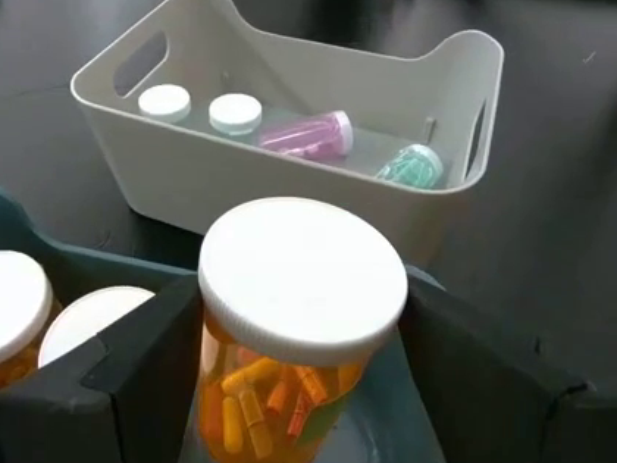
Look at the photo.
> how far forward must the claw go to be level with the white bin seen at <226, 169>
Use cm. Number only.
10.8
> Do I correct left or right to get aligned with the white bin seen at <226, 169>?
left
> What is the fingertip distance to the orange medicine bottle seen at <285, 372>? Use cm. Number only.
2.3
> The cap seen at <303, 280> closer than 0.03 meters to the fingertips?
Yes
